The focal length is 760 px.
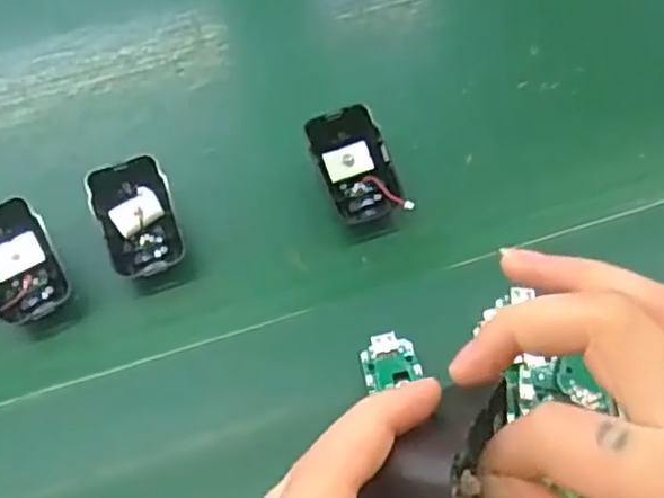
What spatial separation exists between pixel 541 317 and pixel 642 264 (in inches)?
10.20

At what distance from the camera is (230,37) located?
54.3cm

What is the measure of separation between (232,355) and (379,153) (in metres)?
0.15

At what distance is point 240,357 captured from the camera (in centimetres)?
42.9

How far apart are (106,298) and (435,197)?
20.9 cm

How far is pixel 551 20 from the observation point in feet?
1.75

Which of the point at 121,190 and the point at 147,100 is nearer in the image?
the point at 121,190

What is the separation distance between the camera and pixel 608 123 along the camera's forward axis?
0.49 m

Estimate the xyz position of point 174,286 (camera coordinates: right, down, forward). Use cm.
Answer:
(-9.5, 2.3, 45.6)

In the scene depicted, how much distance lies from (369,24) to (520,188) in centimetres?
17.1

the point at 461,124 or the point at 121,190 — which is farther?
the point at 461,124

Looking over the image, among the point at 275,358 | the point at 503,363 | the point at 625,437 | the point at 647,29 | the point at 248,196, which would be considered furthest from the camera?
the point at 647,29

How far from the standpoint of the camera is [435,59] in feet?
1.73

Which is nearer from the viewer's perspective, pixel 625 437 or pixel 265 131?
pixel 625 437

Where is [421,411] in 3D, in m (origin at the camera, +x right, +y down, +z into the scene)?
(0.025, 0.045, 0.208)

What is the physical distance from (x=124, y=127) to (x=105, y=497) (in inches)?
9.55

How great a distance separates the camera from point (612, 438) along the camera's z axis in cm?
19.0

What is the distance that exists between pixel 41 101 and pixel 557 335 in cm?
43.2

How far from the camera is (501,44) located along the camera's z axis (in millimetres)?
526

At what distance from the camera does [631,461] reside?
0.19 m

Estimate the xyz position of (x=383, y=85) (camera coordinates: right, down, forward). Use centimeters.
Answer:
(3.6, -11.3, 51.9)

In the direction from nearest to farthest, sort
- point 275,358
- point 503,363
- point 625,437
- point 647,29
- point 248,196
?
point 625,437 → point 503,363 → point 275,358 → point 248,196 → point 647,29

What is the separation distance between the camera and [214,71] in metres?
0.53
